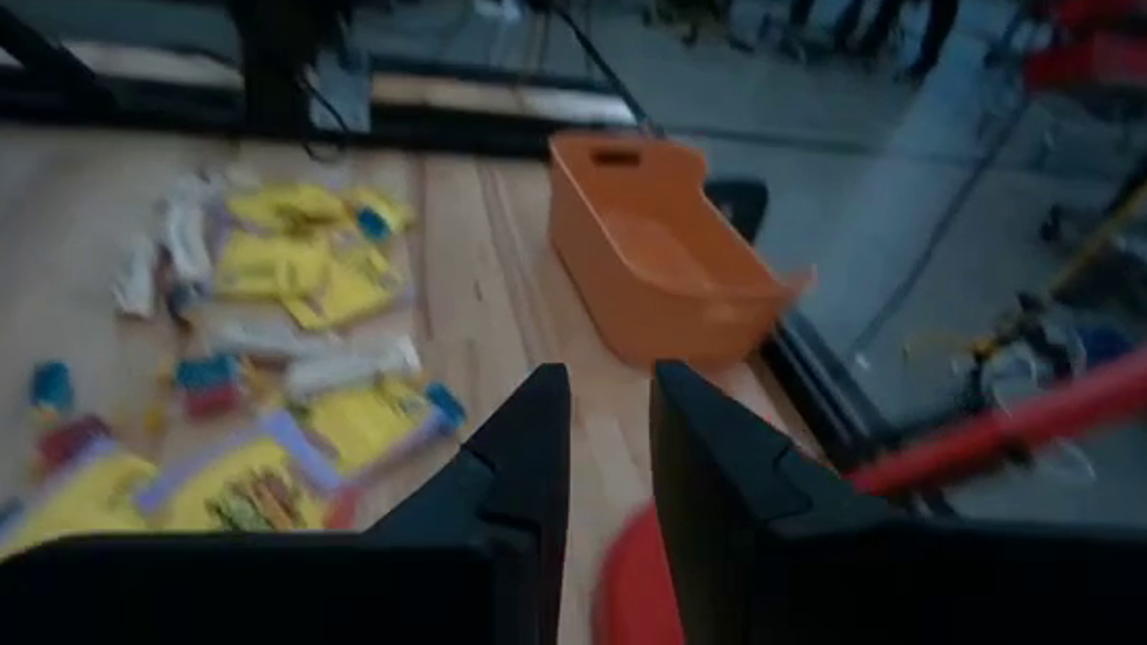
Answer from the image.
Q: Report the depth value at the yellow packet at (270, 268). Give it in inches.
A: 17.7 in.
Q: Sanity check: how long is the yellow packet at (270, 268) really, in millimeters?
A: 72 mm.
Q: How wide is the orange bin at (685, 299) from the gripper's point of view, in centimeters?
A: 22.0 cm.
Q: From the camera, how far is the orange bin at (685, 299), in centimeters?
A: 41.0 cm.
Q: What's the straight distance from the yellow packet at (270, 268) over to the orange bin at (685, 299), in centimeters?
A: 27.1 cm.
